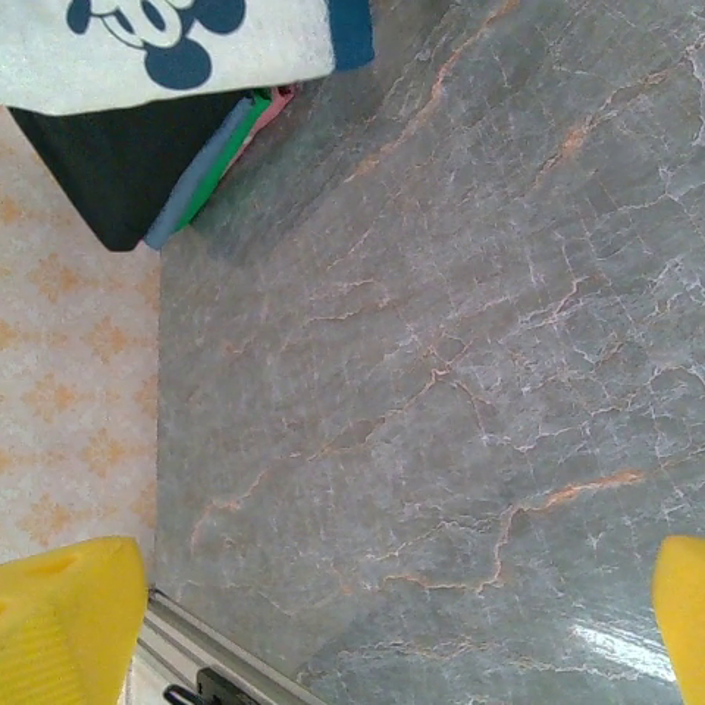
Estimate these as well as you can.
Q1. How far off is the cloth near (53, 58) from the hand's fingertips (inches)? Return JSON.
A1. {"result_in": 11.1}

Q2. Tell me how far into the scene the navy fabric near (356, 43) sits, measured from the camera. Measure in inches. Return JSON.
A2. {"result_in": 11.7}

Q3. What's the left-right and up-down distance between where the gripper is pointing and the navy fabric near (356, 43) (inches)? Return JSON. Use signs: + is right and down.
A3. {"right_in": -0.9, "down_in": -3.3}

